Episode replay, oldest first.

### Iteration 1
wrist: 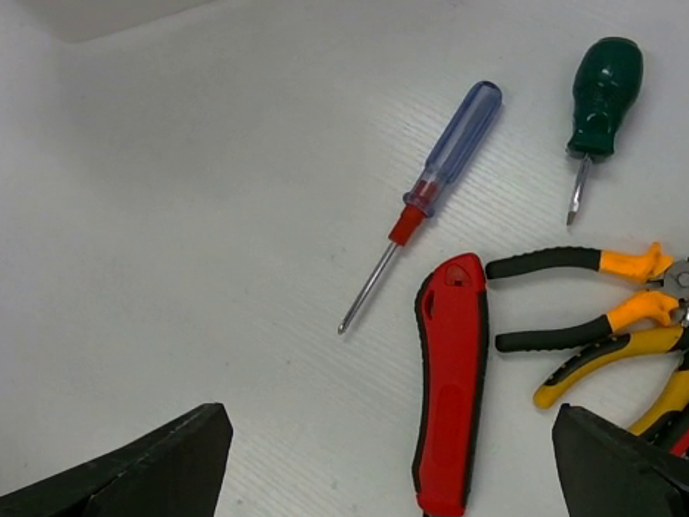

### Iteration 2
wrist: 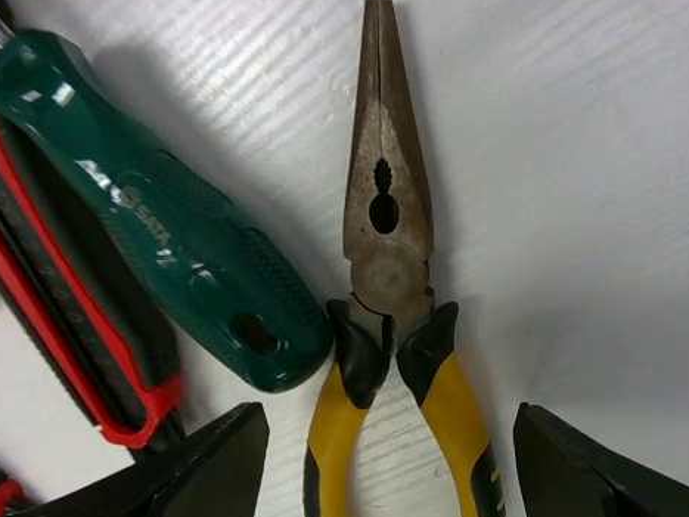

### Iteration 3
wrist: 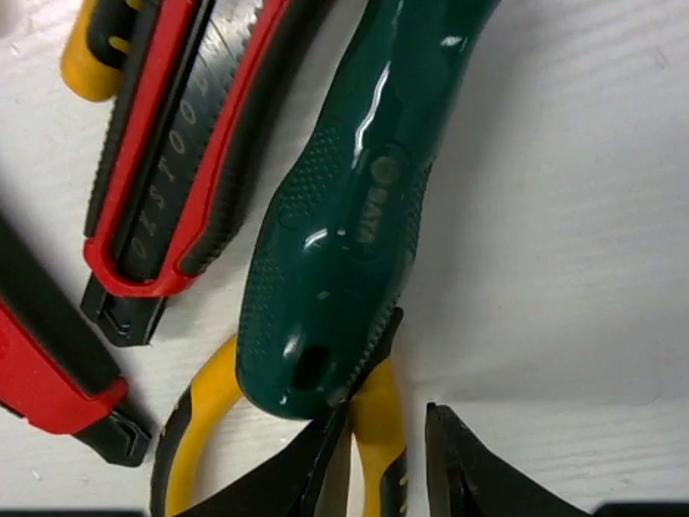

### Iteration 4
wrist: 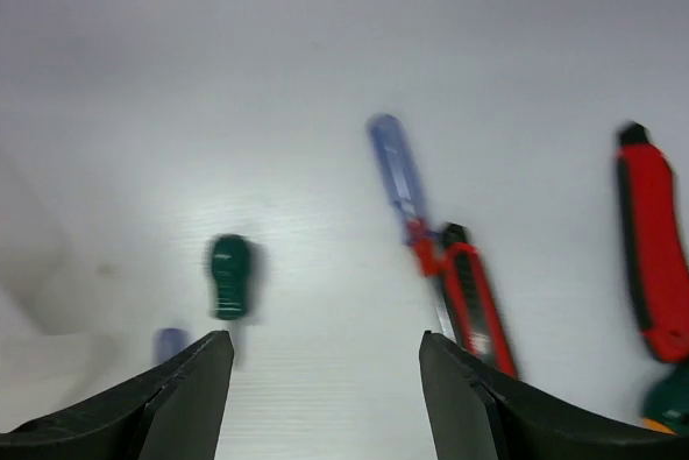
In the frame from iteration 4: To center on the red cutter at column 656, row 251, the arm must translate right.
